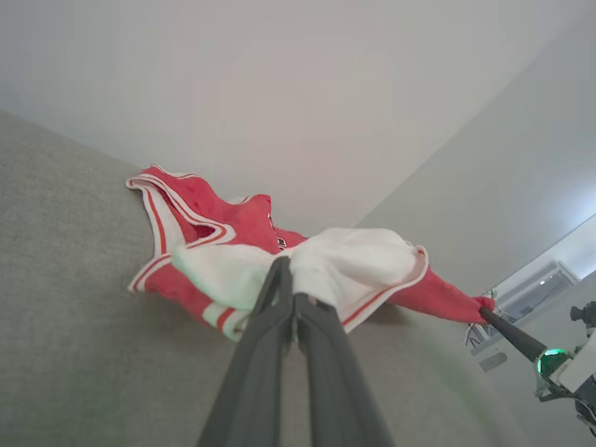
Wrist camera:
Please give distance of the spot at pixel (46, 89) from the garment near (200, 205). Answer in centimetres.
Answer:
26 centimetres
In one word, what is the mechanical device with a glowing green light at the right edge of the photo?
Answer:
Robot
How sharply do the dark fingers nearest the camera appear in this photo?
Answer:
The dark fingers nearest the camera appear blurred and out of focus.
Depth estimate for the garment near (200, 205), please. Answer in centimetres.
Answer:
31 centimetres
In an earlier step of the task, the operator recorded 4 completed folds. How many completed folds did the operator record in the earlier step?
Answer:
The operator recorded 4 completed folds.
Is the spot at pixel (413, 169) more distant from the camera than 130 centimetres? (Y/N)
Answer:
N
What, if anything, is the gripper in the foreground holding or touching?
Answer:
The gripper is holding a white part of a red and white garment.
